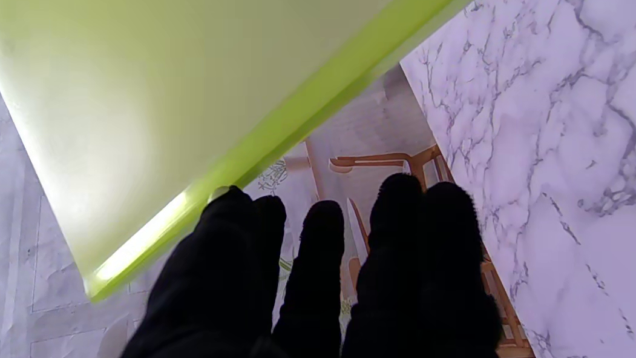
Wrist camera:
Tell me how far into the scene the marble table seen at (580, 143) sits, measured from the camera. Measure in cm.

25.6 cm.

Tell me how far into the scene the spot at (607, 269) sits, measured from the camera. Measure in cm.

25.2 cm.

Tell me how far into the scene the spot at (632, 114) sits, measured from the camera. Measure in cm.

21.3 cm.

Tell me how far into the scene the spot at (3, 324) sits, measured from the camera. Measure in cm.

50.0 cm.

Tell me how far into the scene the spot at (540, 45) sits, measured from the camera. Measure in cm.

27.3 cm.

